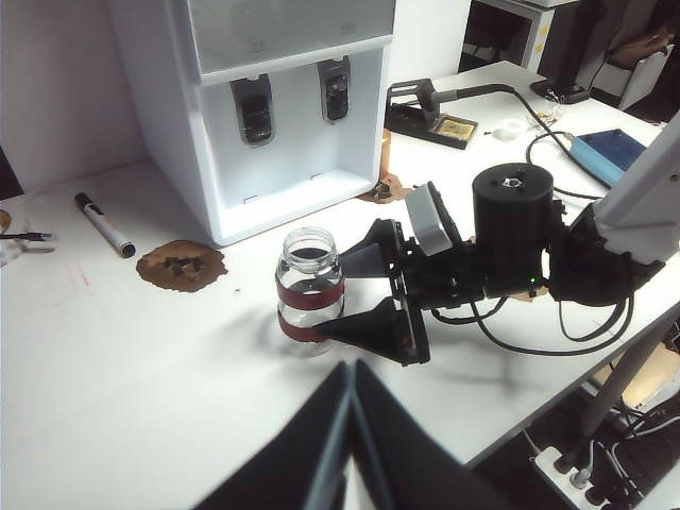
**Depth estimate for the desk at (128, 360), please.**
48 centimetres

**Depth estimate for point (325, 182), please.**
67 centimetres

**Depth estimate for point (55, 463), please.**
41 centimetres

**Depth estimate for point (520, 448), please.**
118 centimetres

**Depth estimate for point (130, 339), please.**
50 centimetres

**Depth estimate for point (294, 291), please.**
41 centimetres

